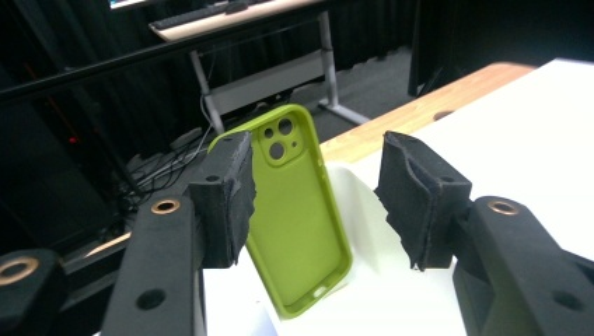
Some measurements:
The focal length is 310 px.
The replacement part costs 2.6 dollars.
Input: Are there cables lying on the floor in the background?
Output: Yes, there are.
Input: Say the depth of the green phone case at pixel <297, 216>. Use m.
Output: about 0.23 m
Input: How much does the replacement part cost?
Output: The replacement part costs 2.6 dollars.
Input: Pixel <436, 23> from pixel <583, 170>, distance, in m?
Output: about 1.25 m
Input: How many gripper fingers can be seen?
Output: Two
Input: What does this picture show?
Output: A green phone case stands tilted between the two dark fingers of a gripper, with a white surface, a desk and some cables around it.
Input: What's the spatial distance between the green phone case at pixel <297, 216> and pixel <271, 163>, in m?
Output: about 0.05 m
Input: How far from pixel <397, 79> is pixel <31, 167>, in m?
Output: about 2.12 m
